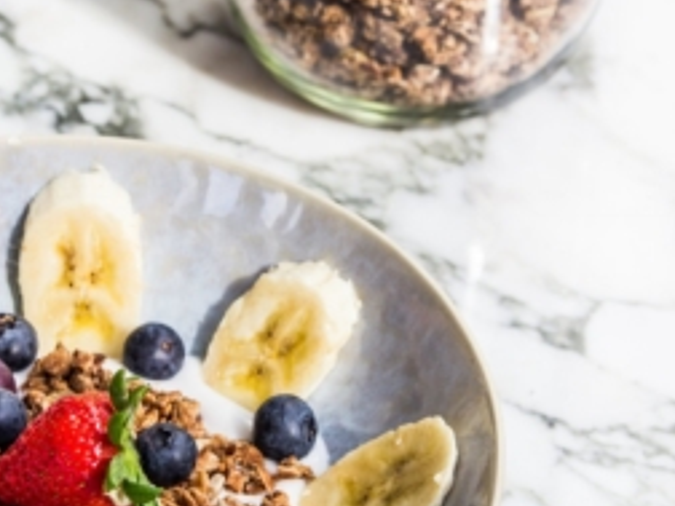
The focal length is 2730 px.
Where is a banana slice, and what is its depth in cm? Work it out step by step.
Pixel: (81, 263)
Edges: (81, 172), (84, 346)
Apparent size = √((84 − 81)² + (346 − 172)²) = 174 px
Physical size ≈ 4.3 cm
Depth = focal length × physical size ÷ apparent size = 2730 × 4.3 ÷ 174 = 67.5 cm
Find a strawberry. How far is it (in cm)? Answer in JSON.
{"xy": [79, 459], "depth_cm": 60.5}
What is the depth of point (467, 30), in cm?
71.3
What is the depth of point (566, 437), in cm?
67.5
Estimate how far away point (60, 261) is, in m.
0.677
